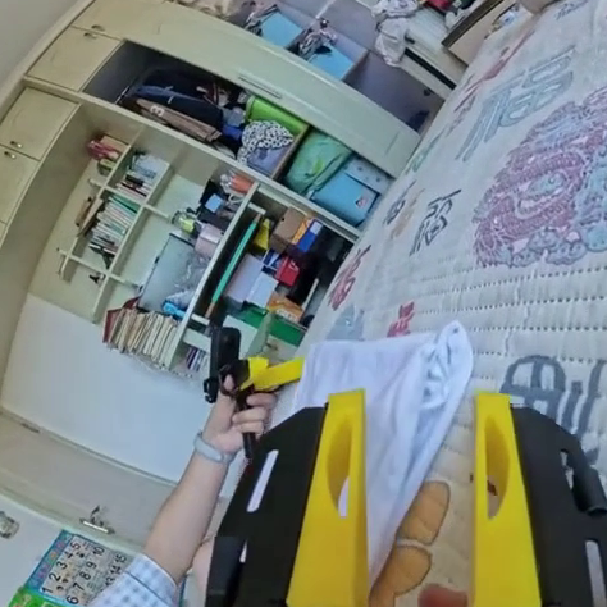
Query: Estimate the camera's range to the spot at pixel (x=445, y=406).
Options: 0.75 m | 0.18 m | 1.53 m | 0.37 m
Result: 0.18 m
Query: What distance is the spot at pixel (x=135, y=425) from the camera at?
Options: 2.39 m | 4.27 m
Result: 2.39 m
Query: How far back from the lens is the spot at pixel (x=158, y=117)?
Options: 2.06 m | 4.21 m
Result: 2.06 m
